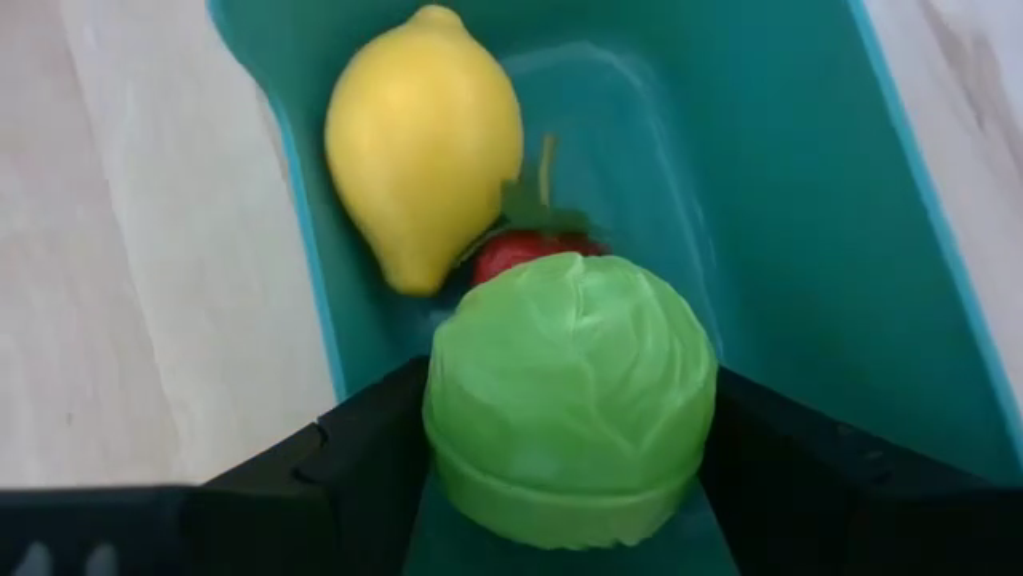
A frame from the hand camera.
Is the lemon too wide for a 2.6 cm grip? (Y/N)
Y
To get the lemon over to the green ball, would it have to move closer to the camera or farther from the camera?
closer
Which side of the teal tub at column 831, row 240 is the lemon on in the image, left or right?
left
